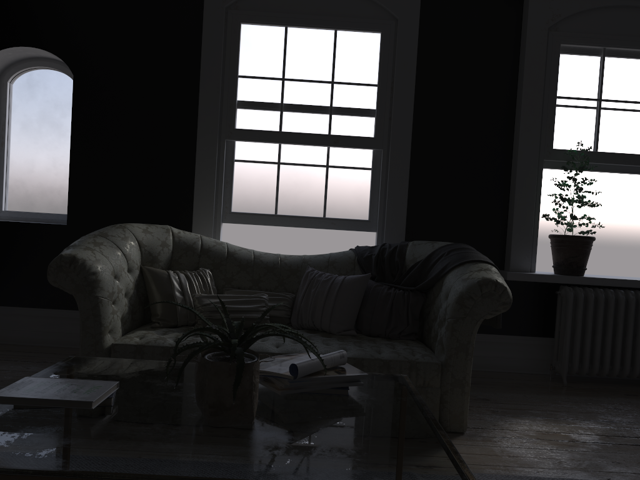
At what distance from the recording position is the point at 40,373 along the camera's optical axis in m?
2.07

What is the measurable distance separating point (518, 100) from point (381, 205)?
4.99 feet

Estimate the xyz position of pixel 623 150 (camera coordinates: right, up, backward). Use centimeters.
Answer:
(266, 88, -487)

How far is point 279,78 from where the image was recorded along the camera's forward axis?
15.7 ft

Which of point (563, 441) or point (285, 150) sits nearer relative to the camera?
point (563, 441)

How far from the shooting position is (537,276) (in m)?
4.68

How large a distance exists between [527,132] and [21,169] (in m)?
4.63

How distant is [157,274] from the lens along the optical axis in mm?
3873

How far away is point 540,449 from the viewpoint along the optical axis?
3140mm

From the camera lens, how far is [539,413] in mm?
3816

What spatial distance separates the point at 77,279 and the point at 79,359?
3.56 feet

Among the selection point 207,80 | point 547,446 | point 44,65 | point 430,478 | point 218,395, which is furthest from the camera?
point 44,65

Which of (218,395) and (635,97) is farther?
(635,97)

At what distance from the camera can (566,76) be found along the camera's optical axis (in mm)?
4836

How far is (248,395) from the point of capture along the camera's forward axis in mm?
1643

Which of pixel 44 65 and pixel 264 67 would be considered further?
pixel 44 65

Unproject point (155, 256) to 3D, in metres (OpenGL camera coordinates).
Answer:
(-1.19, -0.04, -4.00)

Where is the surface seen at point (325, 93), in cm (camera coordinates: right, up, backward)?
(5, 137, -481)

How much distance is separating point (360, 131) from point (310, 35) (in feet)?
3.04

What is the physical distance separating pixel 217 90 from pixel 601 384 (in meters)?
4.13

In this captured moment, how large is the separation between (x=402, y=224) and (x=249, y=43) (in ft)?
6.71

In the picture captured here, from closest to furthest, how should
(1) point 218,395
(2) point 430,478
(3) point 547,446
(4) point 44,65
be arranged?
(2) point 430,478 < (1) point 218,395 < (3) point 547,446 < (4) point 44,65

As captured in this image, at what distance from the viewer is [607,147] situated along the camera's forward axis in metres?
4.86
